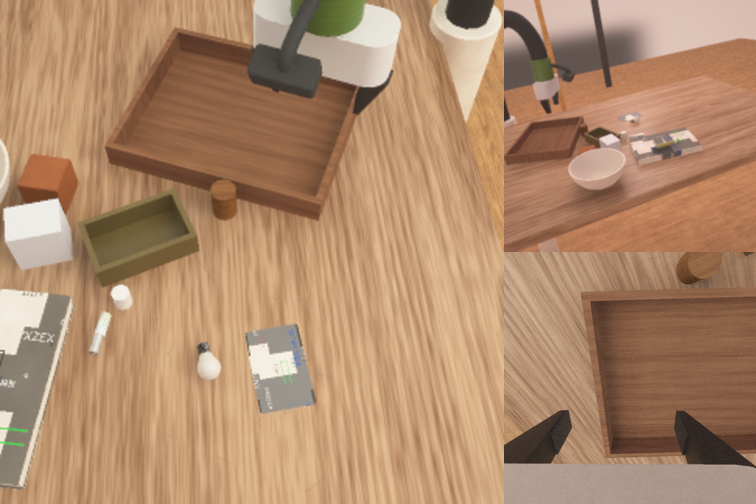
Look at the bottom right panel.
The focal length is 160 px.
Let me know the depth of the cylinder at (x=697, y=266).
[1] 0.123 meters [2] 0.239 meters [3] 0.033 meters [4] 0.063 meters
1
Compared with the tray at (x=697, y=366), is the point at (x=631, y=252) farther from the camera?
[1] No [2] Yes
1
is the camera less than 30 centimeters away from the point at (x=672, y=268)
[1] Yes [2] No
1
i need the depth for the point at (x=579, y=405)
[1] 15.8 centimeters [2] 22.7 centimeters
2
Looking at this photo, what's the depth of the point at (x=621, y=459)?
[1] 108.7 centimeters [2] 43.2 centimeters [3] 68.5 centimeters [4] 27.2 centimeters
4
